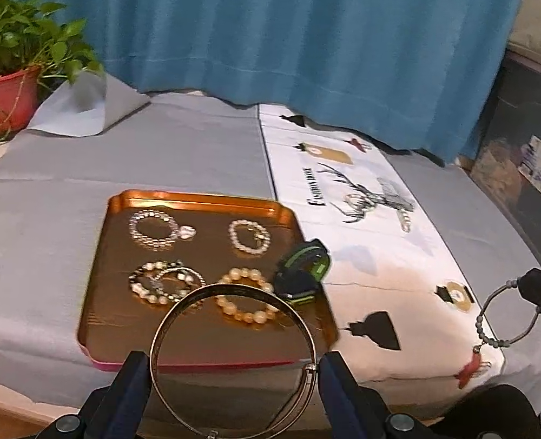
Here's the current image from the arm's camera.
Say whether the point at x=489, y=118 sits closer to the lens than the point at x=282, y=144 does.
A. No B. Yes
A. No
Between the point at x=39, y=217 and the point at x=469, y=347, what's the distance?
A. 60.7 cm B. 201.2 cm C. 33.4 cm D. 110.5 cm
A. 60.7 cm
Is distance camera to the point at x=104, y=225 smaller than 70 cm?
A. Yes B. No
A. Yes
Please tell me the depth of the point at x=12, y=211 as seen from the camera.
A. 79.1 cm B. 170.9 cm C. 36.6 cm
C. 36.6 cm
